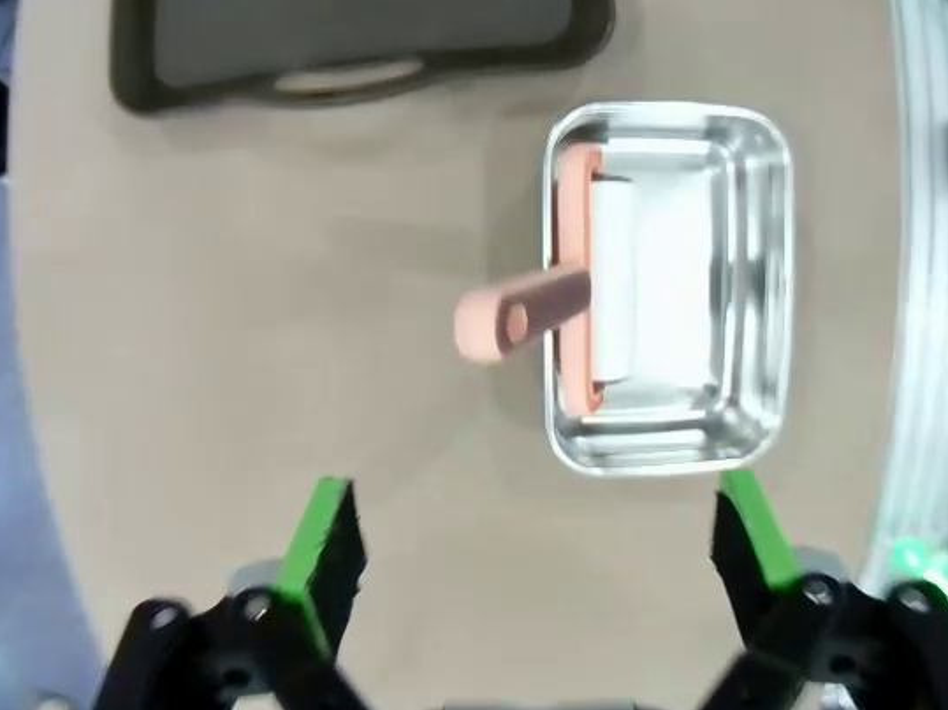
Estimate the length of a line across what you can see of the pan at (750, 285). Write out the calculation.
True size ≈ 18.7 cm
Edge pixels: (667, 102), (667, 475)
Size in the image = 475 − 102 = 373 px
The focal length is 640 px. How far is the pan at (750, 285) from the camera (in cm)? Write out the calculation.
Distance from the camera = focal length × true size ÷ size in the image = 640 × 18.7 ÷ 373 = 32.1 cm
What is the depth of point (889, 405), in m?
0.387
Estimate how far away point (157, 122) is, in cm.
32.5
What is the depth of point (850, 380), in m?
0.382
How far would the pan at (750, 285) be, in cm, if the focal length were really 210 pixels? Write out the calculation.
Distance from the camera = focal length × true size ÷ size in the image = 210 × 18.7 ÷ 373 = 10.5 cm
